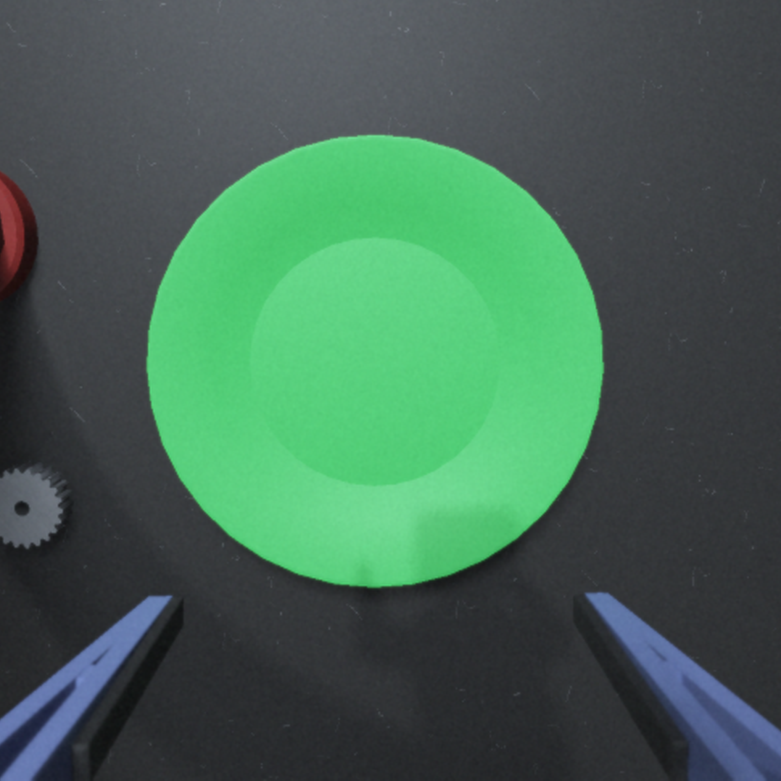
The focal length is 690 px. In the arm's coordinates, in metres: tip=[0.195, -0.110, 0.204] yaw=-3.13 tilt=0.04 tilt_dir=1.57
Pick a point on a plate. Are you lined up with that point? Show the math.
Plate: pixel (374, 361)
Going straight down, the gripper lands at: (376, 370)
Gap right in the picture ≈ -0.001 m
Gap up in the picture ≈ 0.006 m
Picture right, in the arm's axes = (cos(yaw), sin(yaw)) = (cos(-3.13), sin(-3.13)) = (-1.000, -0.012)
Picture up, in the arm's axes = (-sin(yaw), cos(yaw)) = (0.012, -1.000)
Move = gap right × picture right + gap up × picture up = -0.001 × (-1.000, -0.012) + 0.006 × (0.012, -1.000) = (0.001, -0.006) m
New position = tip + move = (0.195, -0.110) + (0.001, -0.006) = (0.196, -0.116) m
Distance to move = √(0.001² + (-0.006)²) = 0.006 m
Lined up (within 0.02 m)? 0.006 < 0.02, so yes
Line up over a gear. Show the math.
Gear: pixel (28, 504)
Going straight down, the gripper lands at: (376, 370)
Gap right in the picture ≈ -0.222 m
Gap up in the picture ≈ -0.083 m
Picture right, in the arm's axes = (cos(yaw), sin(yaw)) = (cos(-3.13), sin(-3.13)) = (-1.000, -0.012)
Picture up, in the arm's axes = (-sin(yaw), cos(yaw)) = (0.012, -1.000)
Move = gap right × picture right + gap up × picture up = -0.222 × (-1.000, -0.012) + (-0.083) × (0.012, -1.000) = (0.221, 0.086) m
New position = tip + move = (0.195, -0.110) + (0.221, 0.086) = (0.416, -0.024) m
Distance to move = √(0.221² + 0.086²) = 0.237 m
Lined up to begin with (within 0.02 m)? 0.237 ≥ 0.02, so no
